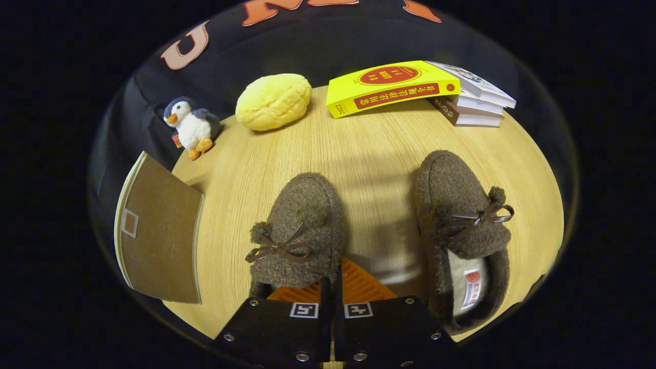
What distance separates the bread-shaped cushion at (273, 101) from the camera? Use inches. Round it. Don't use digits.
ten inches

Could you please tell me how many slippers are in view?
There are two slippers in view.

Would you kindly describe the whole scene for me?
A wide-angle view shows a light wood-grain surface with a pair of brown fuzzy footwear near a black gripper. Further back are a plush penguin, a plump yellow object and some books, with a tan panel at the left. Dark fabric with orange and pale lettering is behind them.

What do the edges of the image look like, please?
Black, outside a rounded fisheye view

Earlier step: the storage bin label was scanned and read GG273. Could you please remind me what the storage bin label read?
GG273

